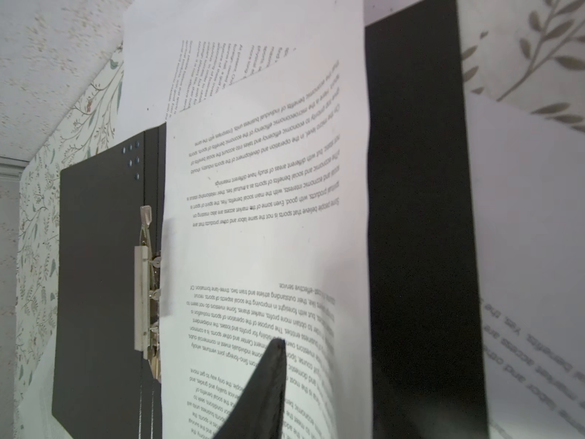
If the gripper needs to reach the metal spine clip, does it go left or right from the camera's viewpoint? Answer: Left
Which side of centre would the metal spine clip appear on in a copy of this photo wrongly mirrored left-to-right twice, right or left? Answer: Left
